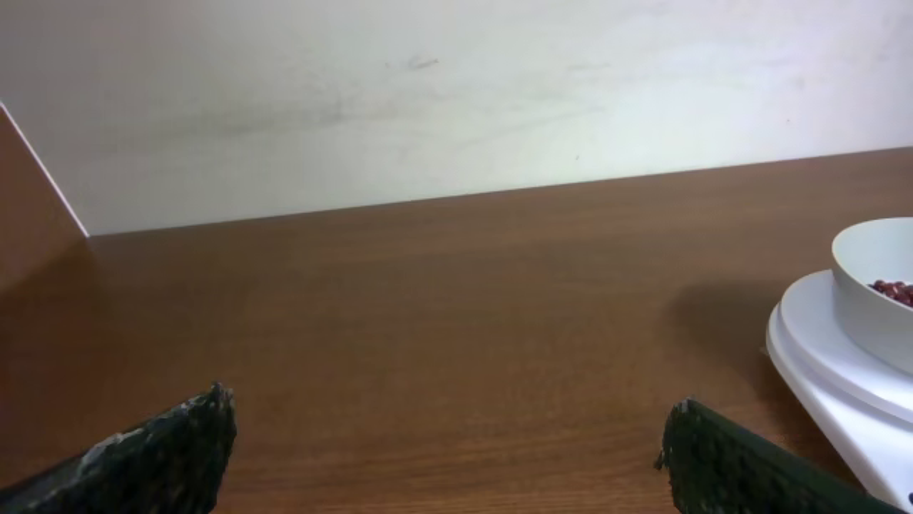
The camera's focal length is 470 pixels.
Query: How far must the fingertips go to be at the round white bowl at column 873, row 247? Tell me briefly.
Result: roughly 33.7 cm
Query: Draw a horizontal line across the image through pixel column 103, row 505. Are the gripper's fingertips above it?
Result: Yes.
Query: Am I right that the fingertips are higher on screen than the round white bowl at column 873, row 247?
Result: No.
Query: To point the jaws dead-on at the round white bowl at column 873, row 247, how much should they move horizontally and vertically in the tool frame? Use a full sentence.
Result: Move the gripper 26.8 cm to the right and 5.2 cm down.
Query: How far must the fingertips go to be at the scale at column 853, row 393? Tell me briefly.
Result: roughly 26.8 cm
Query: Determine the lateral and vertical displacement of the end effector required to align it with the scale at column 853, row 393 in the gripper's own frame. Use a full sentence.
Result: The gripper should go 21.6 cm to the right and 10.3 cm down.
